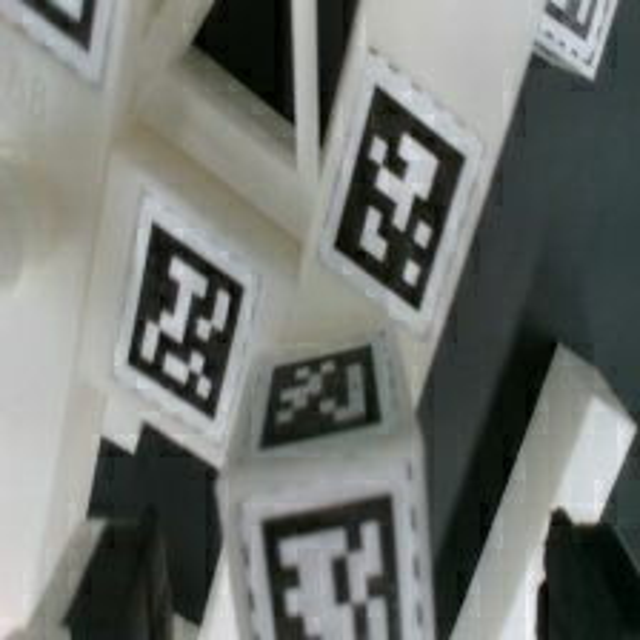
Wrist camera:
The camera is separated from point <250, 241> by 3.7 in.
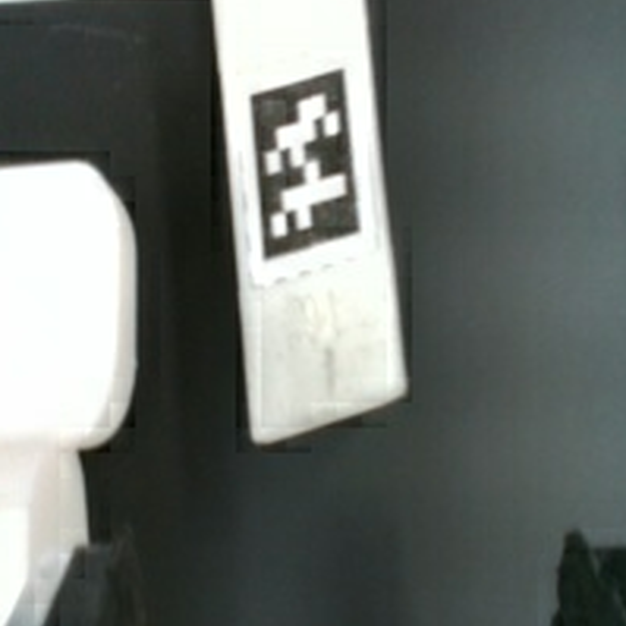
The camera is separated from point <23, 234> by 4.2 in.
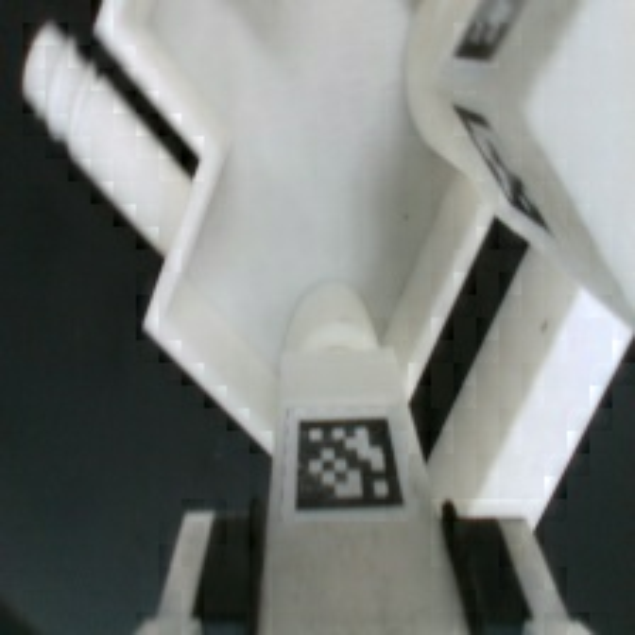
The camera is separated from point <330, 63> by 5.6 in.
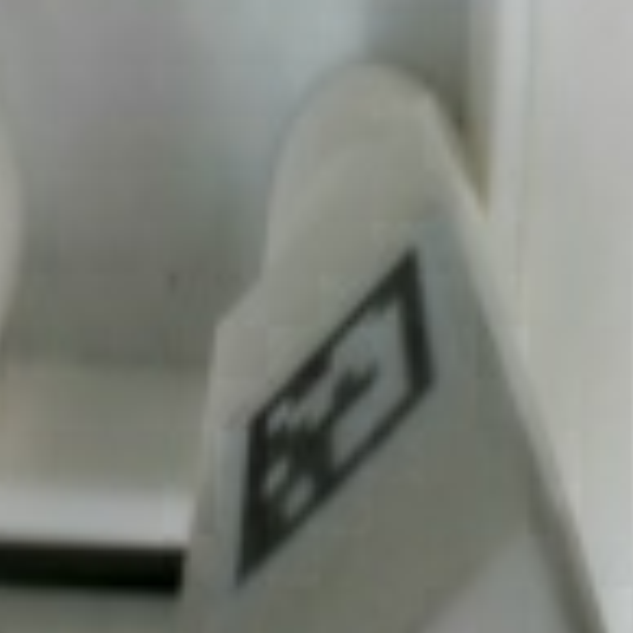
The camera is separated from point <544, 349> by 5.3 in.
